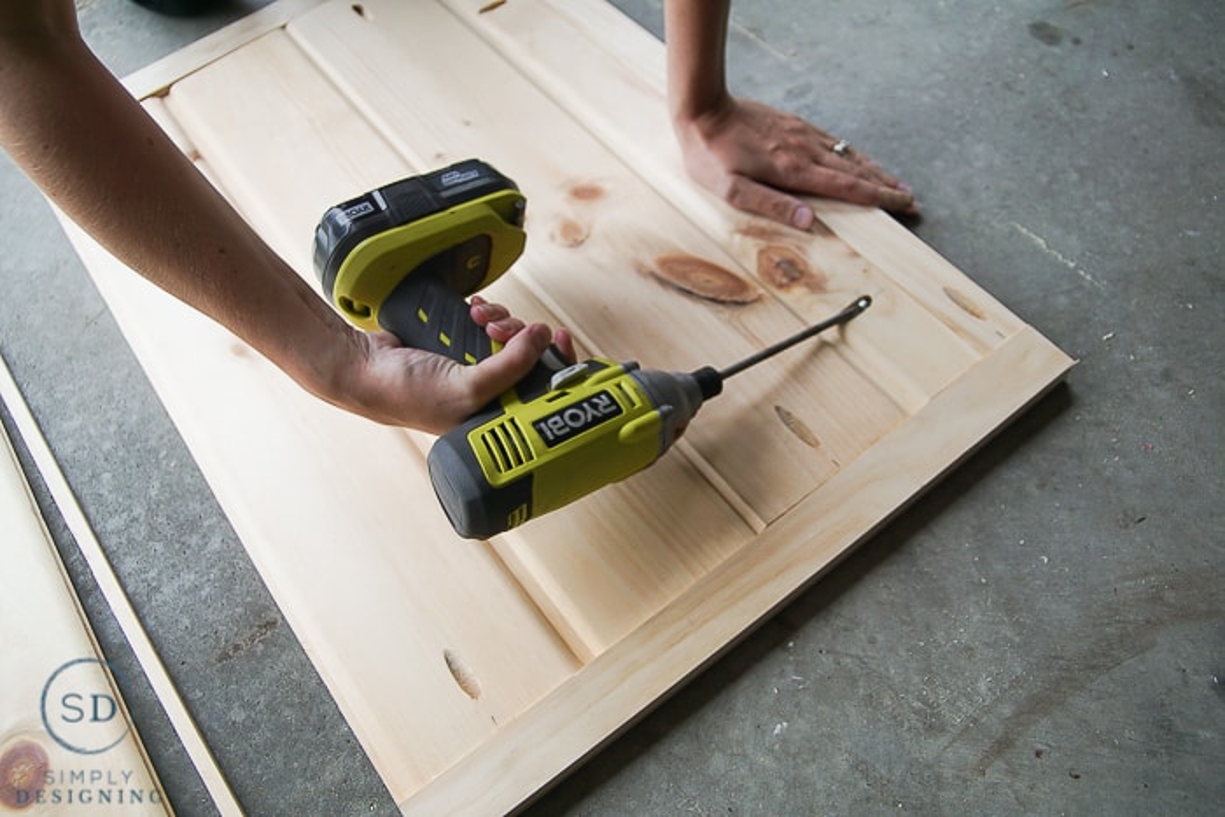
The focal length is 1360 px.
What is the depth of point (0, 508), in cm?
76.8
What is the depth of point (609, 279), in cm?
80.6
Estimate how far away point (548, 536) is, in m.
0.725
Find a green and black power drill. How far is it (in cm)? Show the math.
Location: (536, 417)
Edge pixels: (347, 202), (630, 474)
Size in pixels = √((630 − 347)² + (474 − 202)²) = 393 px
Physical size ≈ 20.0 cm
Depth = focal length × physical size / size in pixels = 1360 × 20.0 / 393 = 69.2 cm
